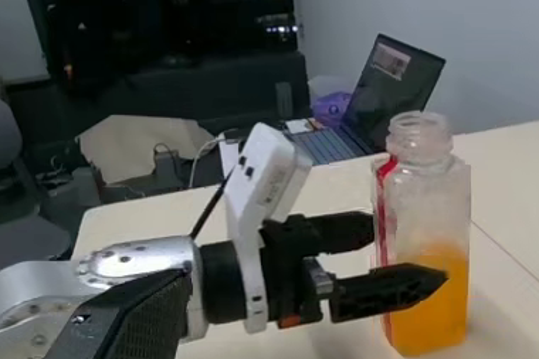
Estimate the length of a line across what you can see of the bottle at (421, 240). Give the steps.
Actual span ≈ 16.2 cm
Edge pixels: (421, 112), (421, 355)
Span in the image = 355 - 112 = 243 px
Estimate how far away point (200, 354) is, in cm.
39.9
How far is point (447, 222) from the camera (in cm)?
34.9
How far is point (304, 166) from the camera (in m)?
0.292
